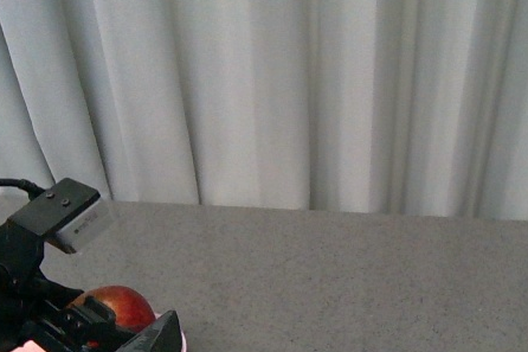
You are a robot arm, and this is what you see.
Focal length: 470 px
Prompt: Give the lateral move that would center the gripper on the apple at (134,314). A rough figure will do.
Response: 16 cm to the left to line up with the apple at (134,314).

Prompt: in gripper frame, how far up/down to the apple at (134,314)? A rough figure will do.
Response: The up/down offset of the apple at (134,314) from the tool axis, in the end effector's frame, is 19 cm down.

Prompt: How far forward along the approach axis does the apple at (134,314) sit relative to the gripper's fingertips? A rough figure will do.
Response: I'd say 21 cm.

